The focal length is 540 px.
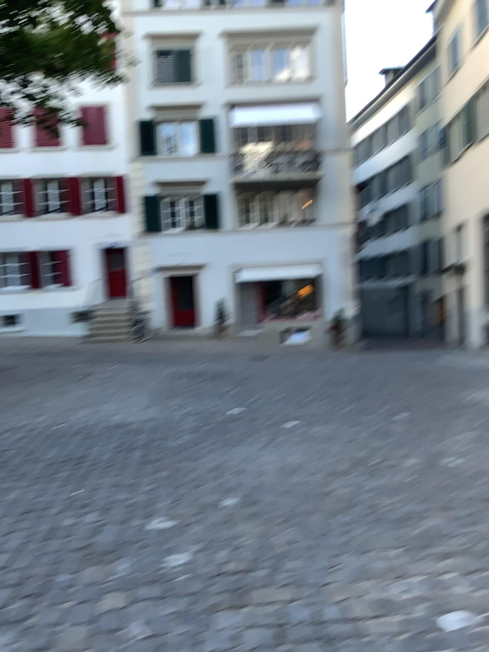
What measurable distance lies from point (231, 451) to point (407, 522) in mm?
1774

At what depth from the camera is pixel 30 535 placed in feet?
9.88

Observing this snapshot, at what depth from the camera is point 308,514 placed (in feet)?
10.6

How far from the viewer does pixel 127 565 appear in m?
2.65

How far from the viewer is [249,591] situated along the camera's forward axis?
2.39 meters

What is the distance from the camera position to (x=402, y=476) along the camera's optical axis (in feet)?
12.7

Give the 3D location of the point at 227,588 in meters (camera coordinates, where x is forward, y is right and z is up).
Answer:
(2.41, -0.07, -1.20)

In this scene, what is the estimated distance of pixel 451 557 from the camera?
8.74 ft

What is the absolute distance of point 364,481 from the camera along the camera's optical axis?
3.80 meters

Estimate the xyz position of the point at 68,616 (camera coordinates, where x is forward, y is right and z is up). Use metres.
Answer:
(2.27, -0.73, -1.25)

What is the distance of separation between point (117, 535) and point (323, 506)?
125cm

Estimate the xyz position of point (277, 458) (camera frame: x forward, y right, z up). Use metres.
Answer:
(4.34, 0.28, -1.12)

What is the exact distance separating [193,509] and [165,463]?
3.05 feet

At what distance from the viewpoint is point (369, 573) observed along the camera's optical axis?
99.6 inches

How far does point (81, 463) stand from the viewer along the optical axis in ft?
13.8
